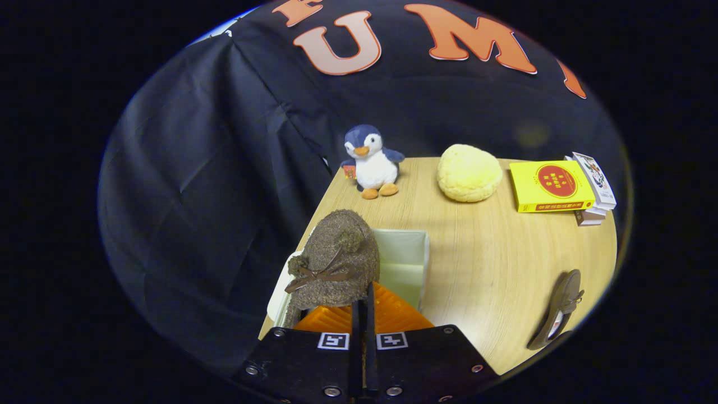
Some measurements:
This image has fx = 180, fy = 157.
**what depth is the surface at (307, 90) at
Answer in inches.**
About 22.0 in.

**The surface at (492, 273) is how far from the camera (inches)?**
About 11.3 in.

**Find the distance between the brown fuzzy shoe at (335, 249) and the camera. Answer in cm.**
About 13.3 cm.

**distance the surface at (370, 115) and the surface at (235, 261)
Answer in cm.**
About 81.4 cm.

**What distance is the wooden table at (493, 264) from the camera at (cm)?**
About 29.8 cm.

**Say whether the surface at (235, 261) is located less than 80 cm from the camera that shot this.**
Yes.

